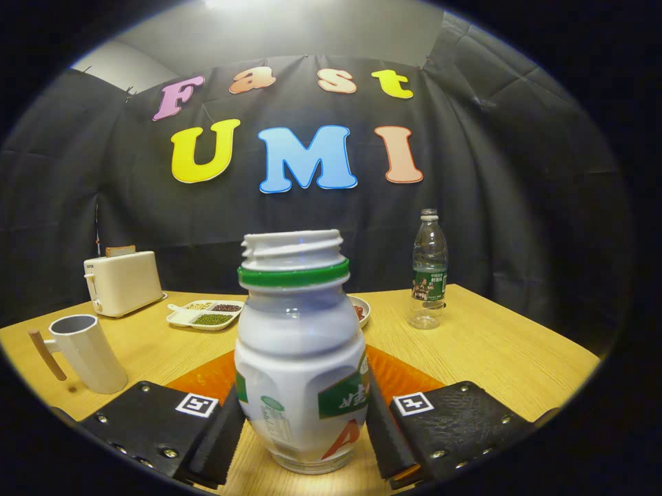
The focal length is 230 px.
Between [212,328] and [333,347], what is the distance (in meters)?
0.34

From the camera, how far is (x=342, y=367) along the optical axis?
67mm

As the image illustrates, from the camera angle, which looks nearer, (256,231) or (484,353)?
(484,353)

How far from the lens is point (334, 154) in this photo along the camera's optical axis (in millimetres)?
733

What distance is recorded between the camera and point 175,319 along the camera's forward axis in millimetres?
338

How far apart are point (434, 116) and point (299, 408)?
114.3 centimetres

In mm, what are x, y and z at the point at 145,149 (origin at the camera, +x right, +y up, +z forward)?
(-768, 502, 625)

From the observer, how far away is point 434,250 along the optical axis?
350 mm

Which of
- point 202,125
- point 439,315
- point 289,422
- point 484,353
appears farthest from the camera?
point 202,125

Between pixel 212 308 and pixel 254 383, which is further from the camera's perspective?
pixel 212 308

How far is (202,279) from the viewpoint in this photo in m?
0.71

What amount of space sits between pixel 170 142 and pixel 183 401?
1006 millimetres

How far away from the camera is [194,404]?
0.172 feet

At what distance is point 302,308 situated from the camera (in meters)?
0.07

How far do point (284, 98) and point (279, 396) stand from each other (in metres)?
0.99

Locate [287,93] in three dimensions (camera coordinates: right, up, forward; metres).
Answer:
(-0.151, 0.719, 0.691)

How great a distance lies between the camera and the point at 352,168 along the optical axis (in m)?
0.75
